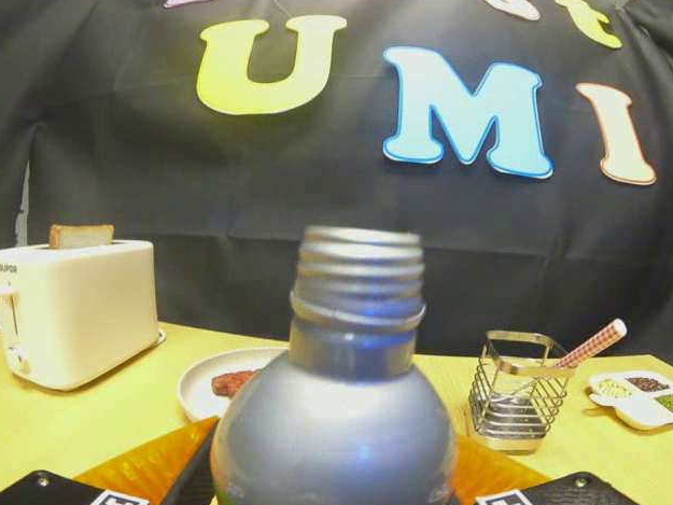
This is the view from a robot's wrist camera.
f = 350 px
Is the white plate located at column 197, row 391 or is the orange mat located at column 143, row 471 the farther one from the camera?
the white plate
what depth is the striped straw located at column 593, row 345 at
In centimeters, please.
20.0 centimeters
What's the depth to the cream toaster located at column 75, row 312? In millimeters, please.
287 millimeters
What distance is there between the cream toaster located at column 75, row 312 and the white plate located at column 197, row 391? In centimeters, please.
16.0 centimeters
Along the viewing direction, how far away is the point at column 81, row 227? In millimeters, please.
371 millimeters
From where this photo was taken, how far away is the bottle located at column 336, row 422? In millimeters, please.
67 millimeters
